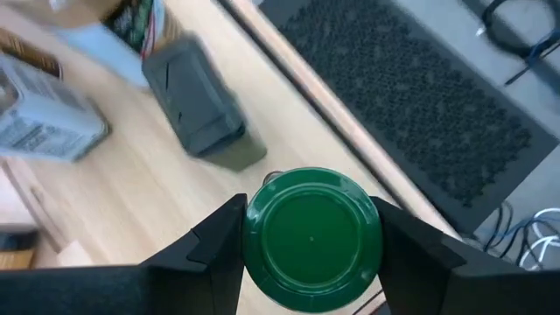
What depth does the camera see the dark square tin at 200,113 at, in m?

Roughly 0.129 meters.

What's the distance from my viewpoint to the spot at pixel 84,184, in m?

Roughly 0.214 meters.

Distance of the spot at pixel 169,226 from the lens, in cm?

Roughly 20.6 centimeters.

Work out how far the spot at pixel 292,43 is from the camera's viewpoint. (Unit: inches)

Roughly 22.1 inches.

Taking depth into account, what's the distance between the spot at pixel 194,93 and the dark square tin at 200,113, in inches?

Roughly 0.4 inches.

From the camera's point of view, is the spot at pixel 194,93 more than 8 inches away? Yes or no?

No.

